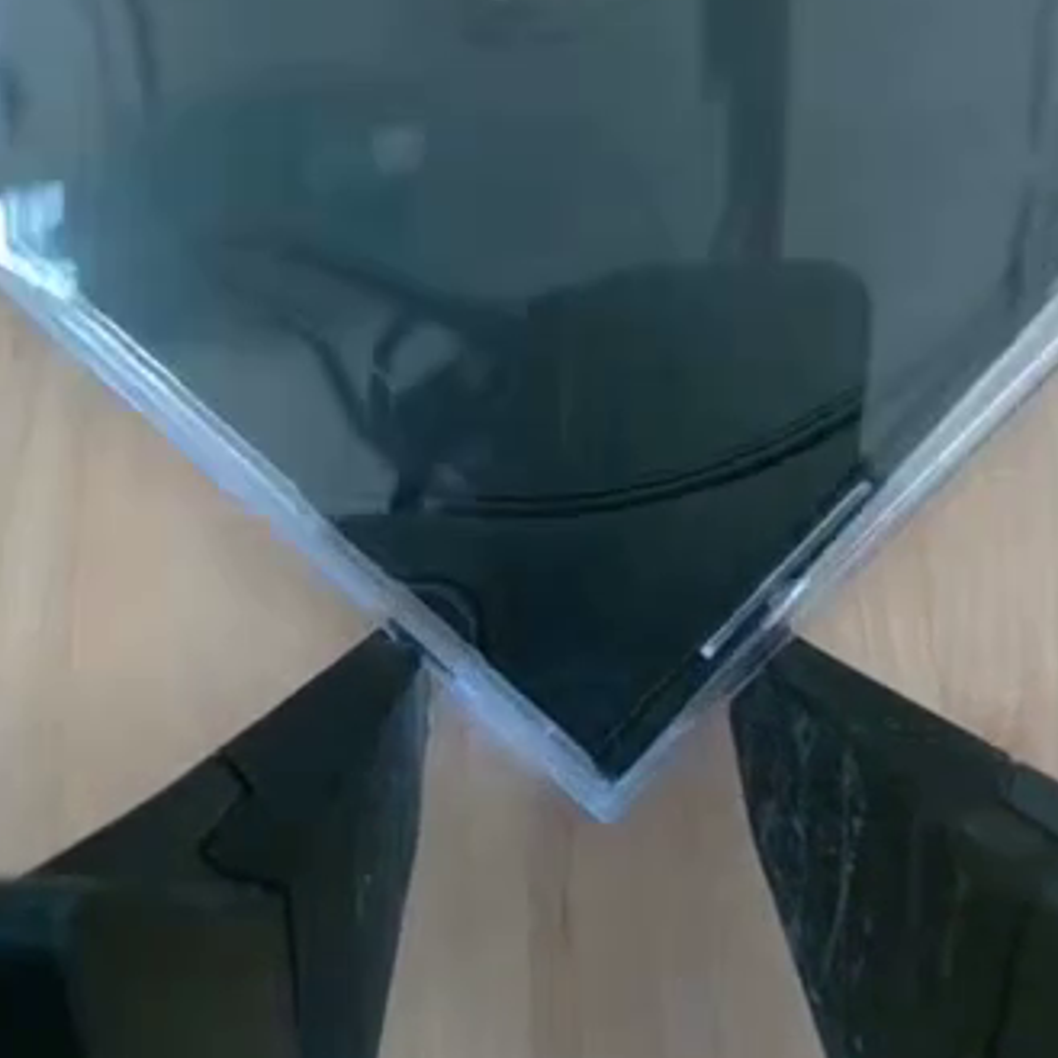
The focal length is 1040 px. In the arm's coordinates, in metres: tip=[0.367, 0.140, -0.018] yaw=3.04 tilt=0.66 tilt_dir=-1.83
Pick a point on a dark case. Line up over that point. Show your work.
Dark case: at (593, 763)
Spot straight below the gripper: (574, 702)
Offset right in the picture ≈ 0.000 m
Offset up in the picture ≈ -0.007 m
Picture right, in the arm's axes = (cos(yaw), sin(yaw)) = (cos(3.04), sin(3.04)) = (-0.995, 0.101)
Picture up, in the arm's axes = (-sin(yaw), cos(yaw)) = (-0.101, -0.995)
Move = offset right × picture right + offset up × picture up = 0.000 × (-0.995, 0.101) + (-0.007) × (-0.101, -0.995) = (0.001, 0.007) m
Target = tip + move = (0.367, 0.140) + (0.001, 0.007) = (0.368, 0.147) m
Distance to move = √(0.001² + 0.007²) = 0.007 m
Already lined up (within 0.02 m)? 0.007 < 0.02, so yes
